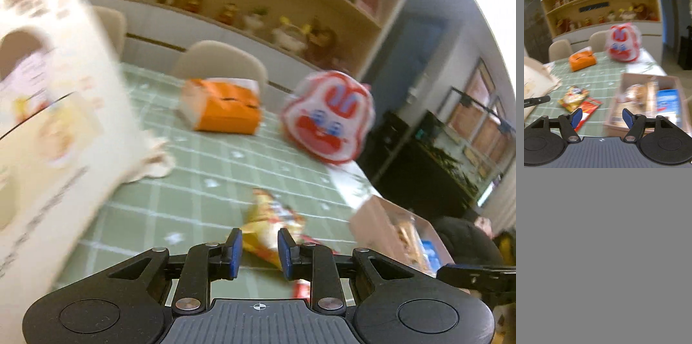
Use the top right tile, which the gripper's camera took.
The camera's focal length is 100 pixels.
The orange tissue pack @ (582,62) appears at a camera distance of 51.1 cm.
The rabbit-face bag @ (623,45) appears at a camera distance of 46.0 cm.
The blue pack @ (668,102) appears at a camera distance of 23.0 cm.
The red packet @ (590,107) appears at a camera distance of 30.4 cm.
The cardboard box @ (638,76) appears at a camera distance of 31.0 cm.
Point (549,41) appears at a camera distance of 134.0 cm.
